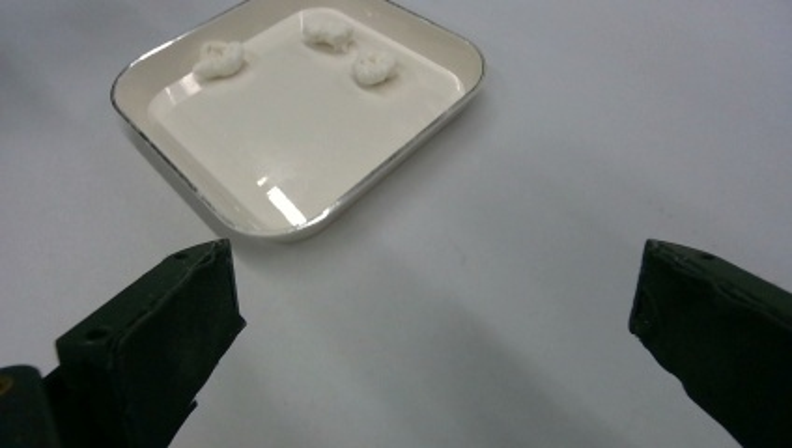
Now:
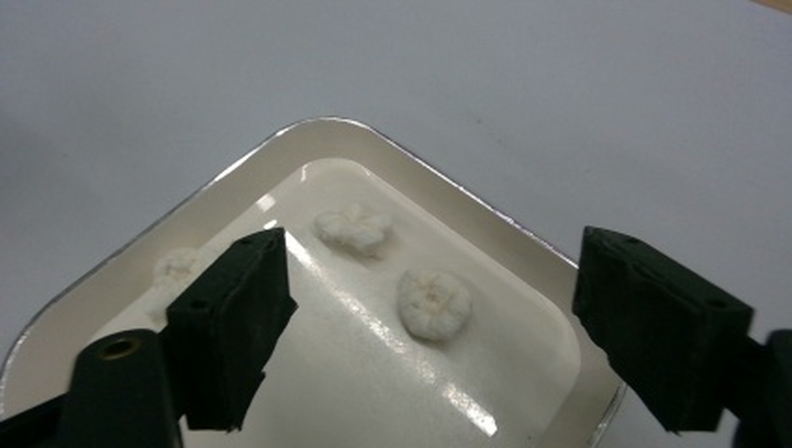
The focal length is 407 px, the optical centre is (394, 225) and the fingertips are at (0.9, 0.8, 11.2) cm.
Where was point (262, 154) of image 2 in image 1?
out of view
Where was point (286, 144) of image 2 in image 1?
out of view
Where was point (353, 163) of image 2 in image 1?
[335, 11]
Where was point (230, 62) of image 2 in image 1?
out of view
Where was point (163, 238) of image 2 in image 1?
[205, 34]
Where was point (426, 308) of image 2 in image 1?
[367, 64]
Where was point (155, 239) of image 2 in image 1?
[200, 34]
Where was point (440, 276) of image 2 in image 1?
[379, 52]
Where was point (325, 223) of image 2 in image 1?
[310, 27]
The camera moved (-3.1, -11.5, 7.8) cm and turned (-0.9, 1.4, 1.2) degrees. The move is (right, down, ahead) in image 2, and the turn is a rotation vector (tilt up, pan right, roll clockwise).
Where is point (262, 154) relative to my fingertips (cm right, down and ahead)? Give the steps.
Same point in image 1: out of view, so can't triangulate
Estimated depth ≈ 16.0 cm
Right of the camera = (x - centre x) · depth / focal length = (262 - 394) · 16.0 / 407 = -5.2 cm
Down from the camera = (y - centre y) · depth / focal length = (154 - 225) · 16.0 / 407 = -2.8 cm
Offset = (right, down, depth) - fingertips = (-5.2, -2.8, 16.0) - (0.9, 0.8, 11.2) = (-6.1, -3.6, 4.8) cm
Is that point where the fingertips would close? no
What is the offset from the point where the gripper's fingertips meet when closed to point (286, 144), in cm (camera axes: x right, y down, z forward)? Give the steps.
Same point in image 1: out of view, so can't triangulate
Estimated depth ≈ 16.6 cm
Right of the camera = (x - centre x) · depth / focal length = (286 - 394) · 16.6 / 407 = -4.4 cm
Down from the camera = (y - centre y) · depth / focal length = (144 - 225) · 16.6 / 407 = -3.3 cm
Offset = (right, down, depth) - fingertips = (-4.4, -3.3, 16.6) - (0.9, 0.8, 11.2) = (-5.3, -4.1, 5.4) cm
Is that point where the fingertips would close? no
